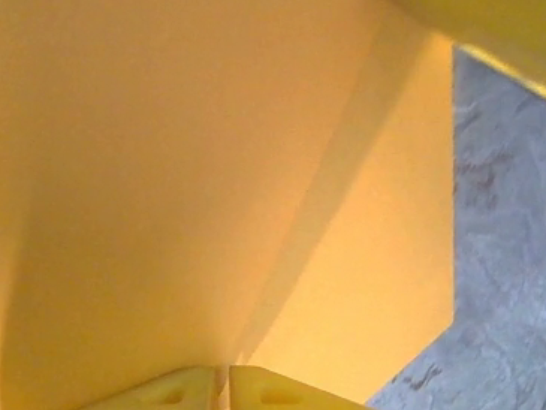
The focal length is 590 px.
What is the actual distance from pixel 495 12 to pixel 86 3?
0.175ft

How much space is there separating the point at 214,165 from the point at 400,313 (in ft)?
0.207

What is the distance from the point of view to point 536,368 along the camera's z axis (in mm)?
198

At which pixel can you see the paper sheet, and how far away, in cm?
(157, 147), 7.5 cm

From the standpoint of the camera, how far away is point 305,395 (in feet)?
0.263

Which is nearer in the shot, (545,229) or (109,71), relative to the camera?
(109,71)

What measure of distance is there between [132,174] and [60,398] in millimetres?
31

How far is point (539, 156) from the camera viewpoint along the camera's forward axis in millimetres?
159

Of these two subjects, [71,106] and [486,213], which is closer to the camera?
[71,106]

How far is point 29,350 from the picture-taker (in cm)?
6.9

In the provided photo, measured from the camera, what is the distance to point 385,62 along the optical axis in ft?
0.340

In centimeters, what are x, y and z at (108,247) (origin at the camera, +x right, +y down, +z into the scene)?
(-2.1, 0.5, 7.3)

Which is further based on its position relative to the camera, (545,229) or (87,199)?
(545,229)

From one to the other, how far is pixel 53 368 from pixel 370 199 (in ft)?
0.206

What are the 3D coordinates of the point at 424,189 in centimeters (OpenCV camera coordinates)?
(3.0, -0.3, 12.2)

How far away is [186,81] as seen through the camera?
0.075 meters

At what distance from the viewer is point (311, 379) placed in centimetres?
11.0

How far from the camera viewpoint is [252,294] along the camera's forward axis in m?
0.094
